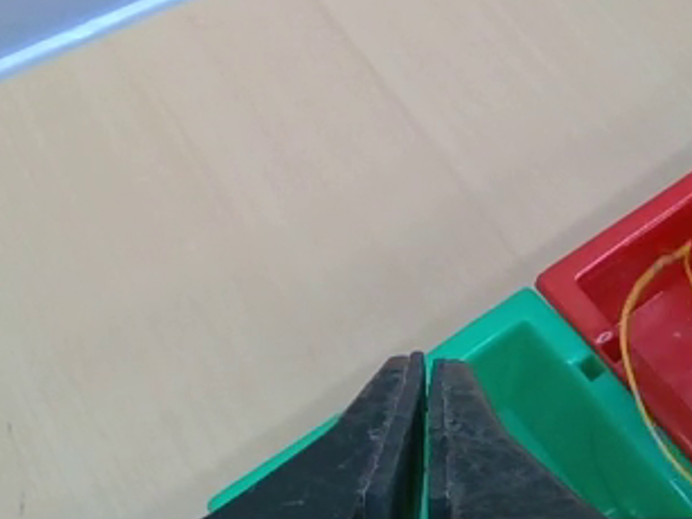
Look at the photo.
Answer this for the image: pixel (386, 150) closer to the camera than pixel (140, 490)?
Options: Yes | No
No
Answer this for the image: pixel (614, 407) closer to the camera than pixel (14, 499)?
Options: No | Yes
Yes
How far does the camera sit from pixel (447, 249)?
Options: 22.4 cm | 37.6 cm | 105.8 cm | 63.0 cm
37.6 cm
